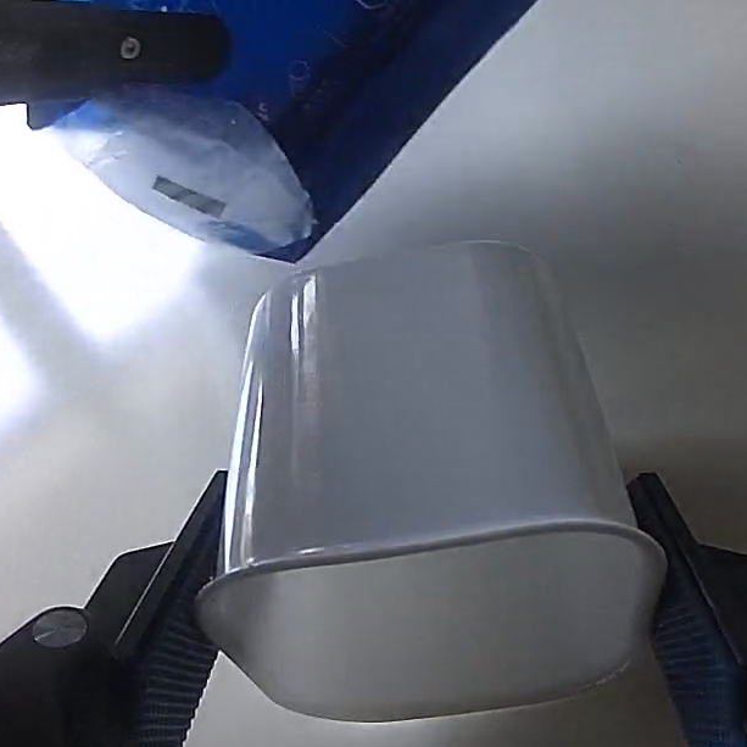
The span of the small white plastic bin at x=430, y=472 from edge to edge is 48 mm.
